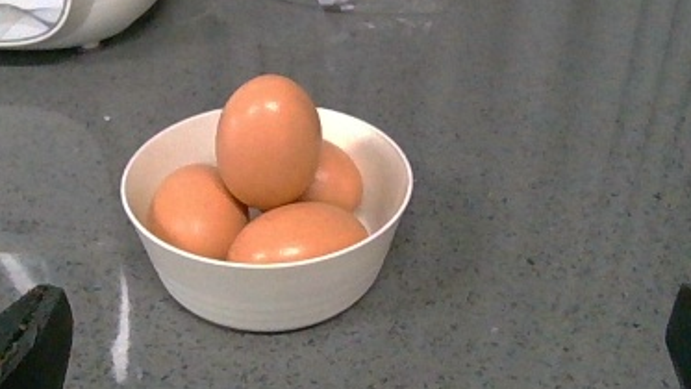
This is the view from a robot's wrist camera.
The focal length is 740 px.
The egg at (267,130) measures 1.6 inches across.
